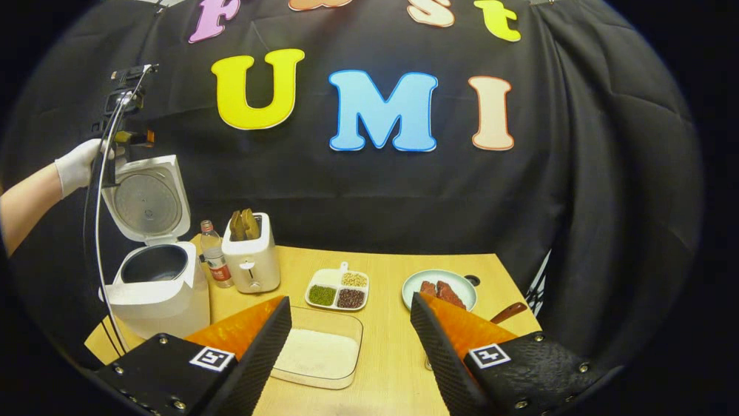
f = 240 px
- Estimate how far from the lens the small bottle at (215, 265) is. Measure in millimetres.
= 492
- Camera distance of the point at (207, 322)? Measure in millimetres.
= 364
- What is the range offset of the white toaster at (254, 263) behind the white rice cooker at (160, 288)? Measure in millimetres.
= 195
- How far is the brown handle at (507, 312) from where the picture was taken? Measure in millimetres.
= 325
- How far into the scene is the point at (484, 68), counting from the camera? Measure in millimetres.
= 646
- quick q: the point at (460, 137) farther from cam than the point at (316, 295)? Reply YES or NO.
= YES
